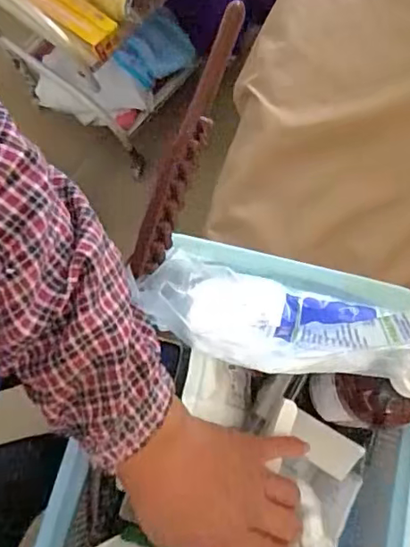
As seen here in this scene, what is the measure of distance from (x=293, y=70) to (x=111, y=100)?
0.584 metres

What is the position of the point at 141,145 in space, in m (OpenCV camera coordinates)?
(-0.133, -0.281, 1.147)

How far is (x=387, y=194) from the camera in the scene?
552mm

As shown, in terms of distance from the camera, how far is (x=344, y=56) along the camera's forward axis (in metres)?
0.573

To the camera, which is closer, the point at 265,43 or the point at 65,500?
the point at 65,500

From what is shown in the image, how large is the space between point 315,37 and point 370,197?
207mm

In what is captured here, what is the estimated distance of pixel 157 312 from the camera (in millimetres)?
396

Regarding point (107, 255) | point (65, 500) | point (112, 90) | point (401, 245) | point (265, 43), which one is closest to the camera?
point (107, 255)

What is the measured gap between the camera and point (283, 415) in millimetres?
425

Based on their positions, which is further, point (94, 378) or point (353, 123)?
point (353, 123)

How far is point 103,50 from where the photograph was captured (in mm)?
834

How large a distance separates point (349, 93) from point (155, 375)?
1.324ft

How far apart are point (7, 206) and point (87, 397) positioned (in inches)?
4.46

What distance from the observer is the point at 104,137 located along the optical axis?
1.144m

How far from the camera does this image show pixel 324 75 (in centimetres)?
57.8

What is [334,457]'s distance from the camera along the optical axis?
0.476 m

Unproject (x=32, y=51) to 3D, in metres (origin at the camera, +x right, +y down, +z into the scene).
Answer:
(-0.345, -0.454, 1.083)

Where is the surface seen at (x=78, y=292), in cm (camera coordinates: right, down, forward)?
(-6.4, 0.8, 29.6)

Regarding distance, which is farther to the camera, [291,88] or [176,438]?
[291,88]

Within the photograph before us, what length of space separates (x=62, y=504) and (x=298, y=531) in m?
0.184

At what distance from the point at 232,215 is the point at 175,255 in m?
0.162

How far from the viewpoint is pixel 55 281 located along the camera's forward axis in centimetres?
29.8

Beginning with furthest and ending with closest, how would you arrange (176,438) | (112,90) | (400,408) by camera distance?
(112,90), (400,408), (176,438)
